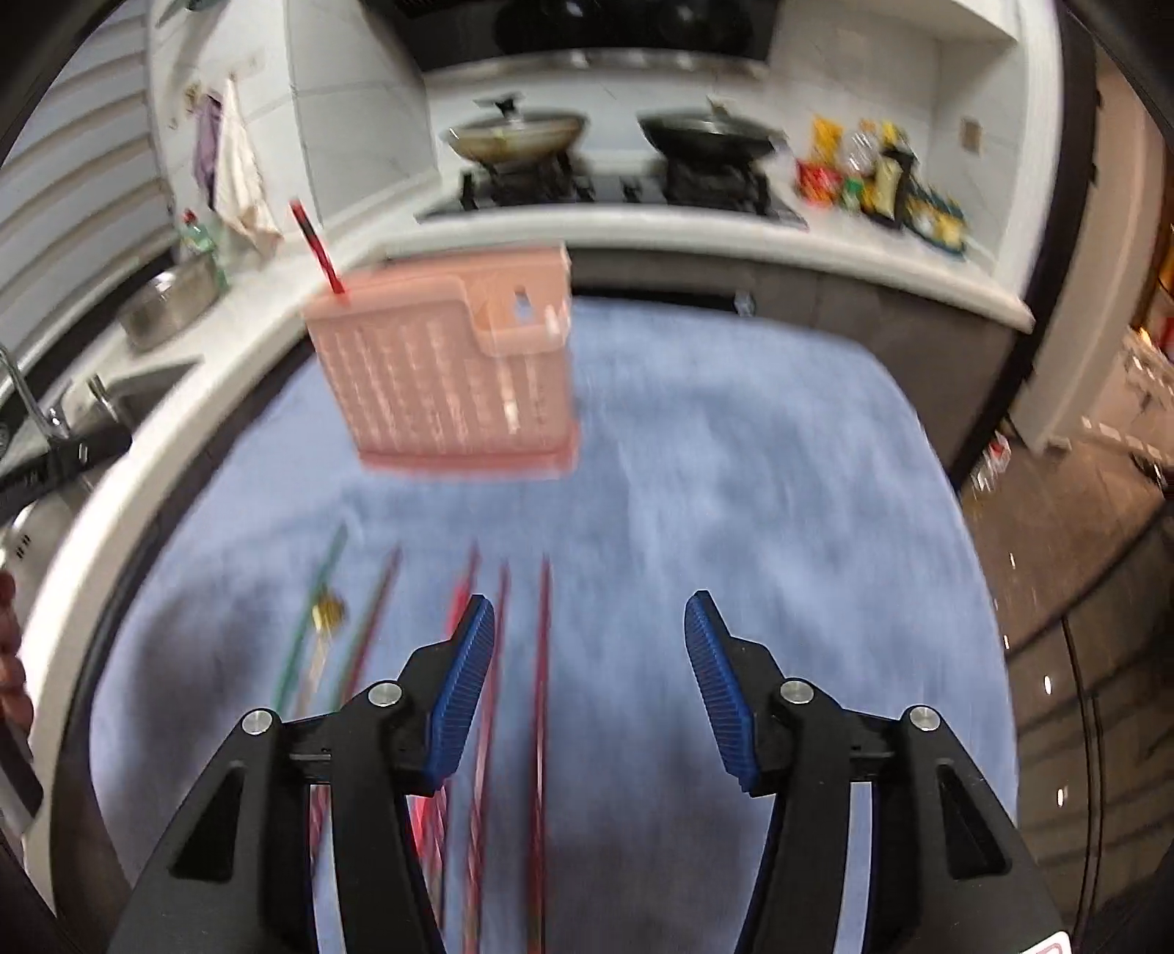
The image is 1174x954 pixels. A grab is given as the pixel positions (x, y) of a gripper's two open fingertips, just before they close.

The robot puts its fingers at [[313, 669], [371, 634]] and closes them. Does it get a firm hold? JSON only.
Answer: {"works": false, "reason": "misses"}

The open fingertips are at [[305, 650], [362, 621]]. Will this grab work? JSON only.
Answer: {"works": false, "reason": "slips"}

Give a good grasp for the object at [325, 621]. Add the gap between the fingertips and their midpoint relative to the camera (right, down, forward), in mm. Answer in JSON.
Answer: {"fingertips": [[319, 586], [344, 645]], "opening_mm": 54, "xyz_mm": [-167, 78, 252]}

